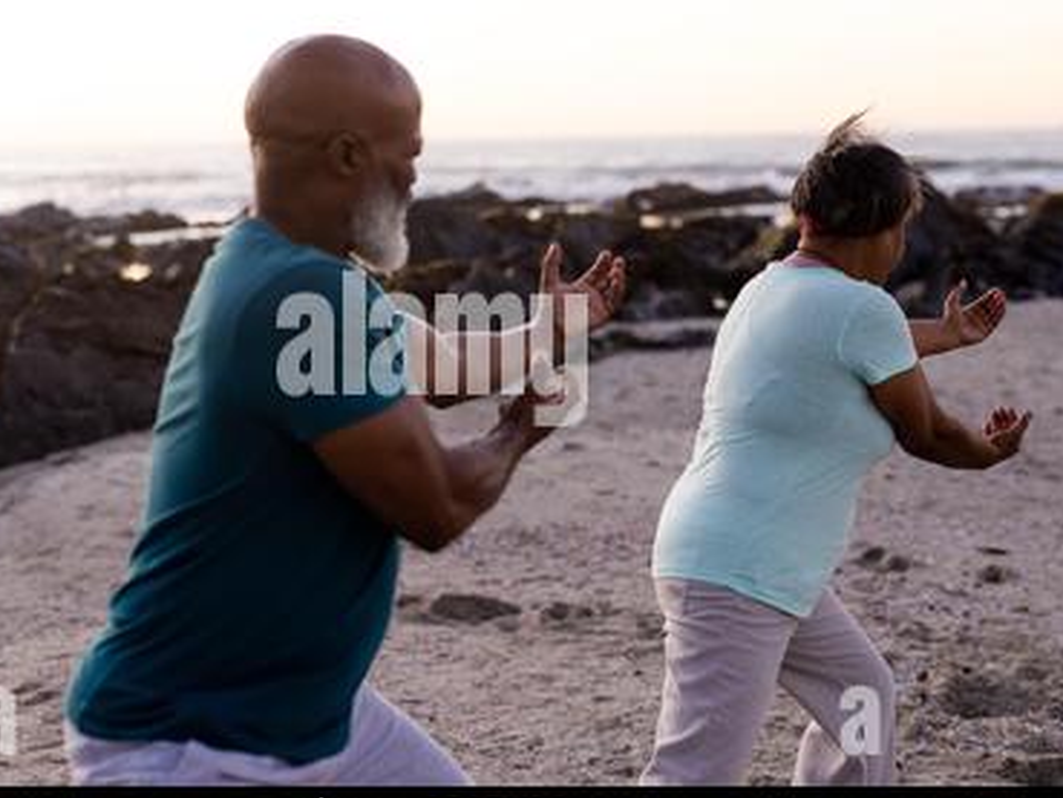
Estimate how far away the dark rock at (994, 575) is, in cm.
807.0
